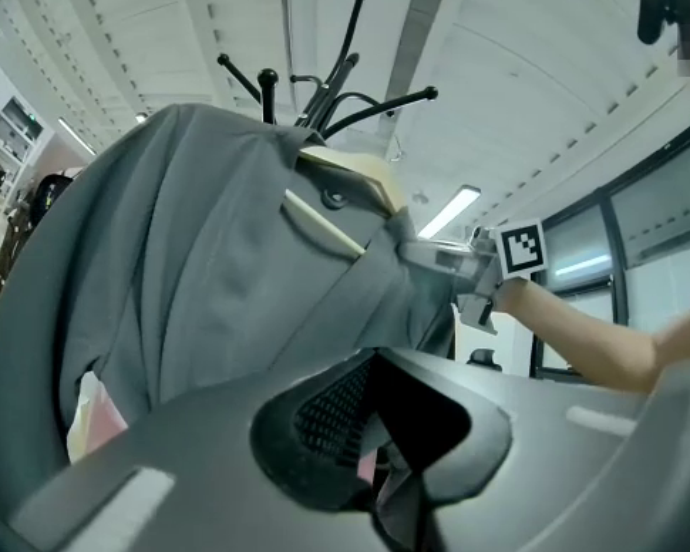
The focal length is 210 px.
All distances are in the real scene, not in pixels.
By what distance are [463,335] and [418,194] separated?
2.071 m

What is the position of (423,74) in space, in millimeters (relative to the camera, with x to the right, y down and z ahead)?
(474, -1311, 978)

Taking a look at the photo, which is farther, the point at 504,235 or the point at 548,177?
the point at 548,177

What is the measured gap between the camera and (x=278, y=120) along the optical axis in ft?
6.299

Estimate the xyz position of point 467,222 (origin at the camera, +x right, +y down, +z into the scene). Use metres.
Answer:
(1.814, -0.772, 2.804)

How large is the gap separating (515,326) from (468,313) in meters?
2.195

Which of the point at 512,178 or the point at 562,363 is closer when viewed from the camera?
the point at 562,363

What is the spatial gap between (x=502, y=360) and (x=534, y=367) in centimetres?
33.0

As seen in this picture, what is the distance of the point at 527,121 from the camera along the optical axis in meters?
1.094

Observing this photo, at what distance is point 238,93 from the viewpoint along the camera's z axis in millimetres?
1643

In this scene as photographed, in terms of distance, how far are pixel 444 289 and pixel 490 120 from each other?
6.292 feet

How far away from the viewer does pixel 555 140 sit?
1.105 metres

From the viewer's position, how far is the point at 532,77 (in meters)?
0.756

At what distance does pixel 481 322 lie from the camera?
252mm

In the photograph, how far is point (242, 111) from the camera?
1.884 meters

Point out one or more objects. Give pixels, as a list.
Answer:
- grey fabric (235, 256)

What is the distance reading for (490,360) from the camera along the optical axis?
187.6 cm
